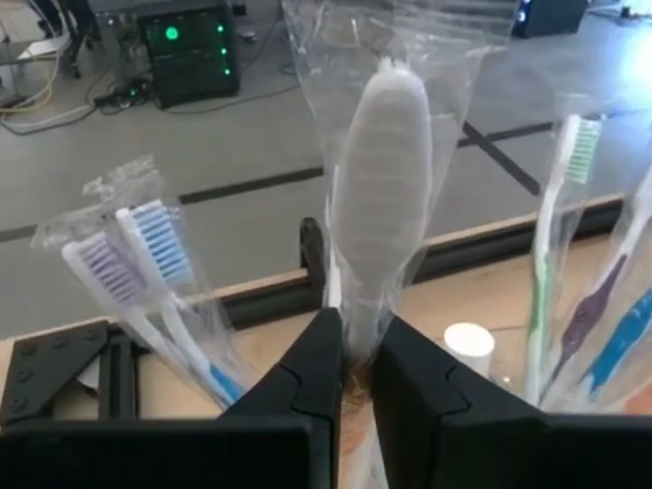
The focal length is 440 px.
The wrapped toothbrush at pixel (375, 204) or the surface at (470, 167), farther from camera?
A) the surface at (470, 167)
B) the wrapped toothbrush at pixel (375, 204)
A
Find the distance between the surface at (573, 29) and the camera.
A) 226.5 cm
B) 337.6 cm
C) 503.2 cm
B
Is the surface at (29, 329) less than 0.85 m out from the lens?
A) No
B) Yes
A
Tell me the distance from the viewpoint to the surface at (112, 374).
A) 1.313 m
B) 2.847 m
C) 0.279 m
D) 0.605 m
C
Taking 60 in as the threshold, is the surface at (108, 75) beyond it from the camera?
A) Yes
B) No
A
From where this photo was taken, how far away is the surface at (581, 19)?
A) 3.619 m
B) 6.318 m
A
